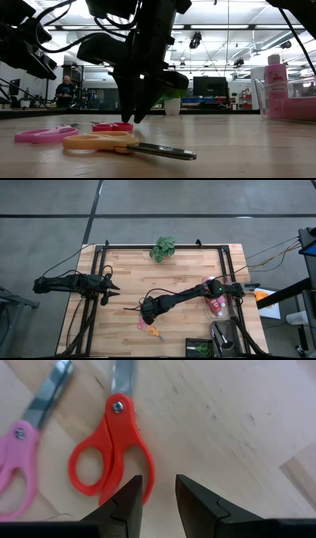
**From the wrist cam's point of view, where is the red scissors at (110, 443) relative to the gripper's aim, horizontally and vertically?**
0.032 m to the left / 0.023 m up

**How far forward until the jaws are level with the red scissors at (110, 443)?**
0.011 m

